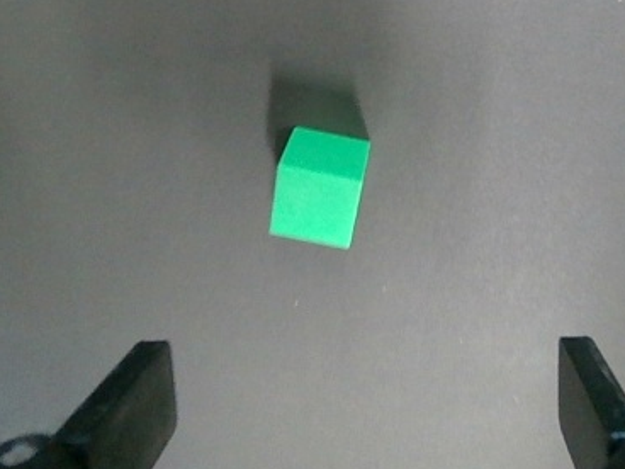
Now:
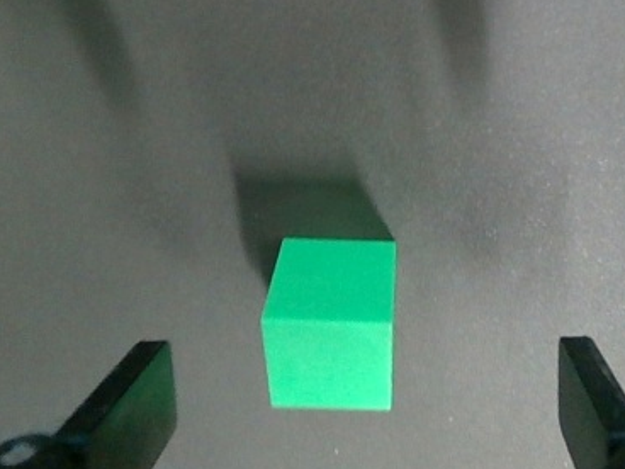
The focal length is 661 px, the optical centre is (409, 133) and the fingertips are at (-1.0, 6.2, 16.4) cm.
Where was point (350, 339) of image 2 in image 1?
[332, 189]
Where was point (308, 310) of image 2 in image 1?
[309, 165]
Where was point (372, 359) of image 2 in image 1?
[345, 206]
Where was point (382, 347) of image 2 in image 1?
[353, 198]
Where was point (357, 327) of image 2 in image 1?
[339, 181]
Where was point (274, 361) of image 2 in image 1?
[281, 195]
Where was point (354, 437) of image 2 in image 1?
[312, 290]
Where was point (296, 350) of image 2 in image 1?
[297, 190]
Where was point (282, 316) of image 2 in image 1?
[292, 165]
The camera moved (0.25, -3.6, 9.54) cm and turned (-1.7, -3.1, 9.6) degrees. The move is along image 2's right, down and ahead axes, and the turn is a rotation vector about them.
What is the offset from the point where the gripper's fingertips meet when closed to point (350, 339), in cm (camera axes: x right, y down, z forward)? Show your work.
Same point in image 1: (332, 189)
Lens distortion: small
Without the rotation = (332, 189) rotated by (1.7, 3.1, -9.6) degrees = (377, 178)
Disparity in y = 178 - 339 = -161 px
Pixels from centre = 178 - 133 = 45 px
Depth = (focal length × move down - pixels from centre × move ahead) / disparity = (661 × (-3.6) - 45 × 9.54) / (-161) = (-2379.6 - 429.3) / (-161) = -2808.9 / (-161) = 17.4 cm
Right of the camera = (x - centre x) × depth / focal length = (350 - 409) × 17.4 / 661 = -1.6 cm
Down from the camera = (y - centre y) × depth / focal length = (339 - 133) × 17.4 / 661 = 5.4 cm
From the fingertips = (right, down, depth) - fingertips = (-1.6, 5.4, 17.4) - (-1.0, 6.2, 16.4) = (-0.6, -0.8, 1.0) cm
Between the fingers? maybe
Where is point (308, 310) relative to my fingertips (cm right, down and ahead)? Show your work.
Same point in image 1: (309, 165)
Lens distortion: small
Without the rotation = (309, 165) rotated by (1.7, 3.1, -9.6) degrees = (350, 158)
Disparity in y = 158 - 310 = -152 px
Pixels from centre = 158 - 133 = 25 px
Depth = (focal length × move down - pixels from centre × move ahead) / disparity = (661 × (-3.6) - 25 × 9.54) / (-152) = (-2379.6 - 238.5) / (-152) = -2618.1 / (-152) = 17.2 cm
Right of the camera = (x - centre x) × depth / focal length = (308 - 409) × 17.2 / 661 = -2.6 cm
Down from the camera = (y - centre y) × depth / focal length = (310 - 133) × 17.2 / 661 = 4.6 cm
From the fingertips = (right, down, depth) - fingertips = (-2.6, 4.6, 17.2) - (-1.0, 6.2, 16.4) = (-1.6, -1.6, 0.8) cm
Between the fingers? maybe
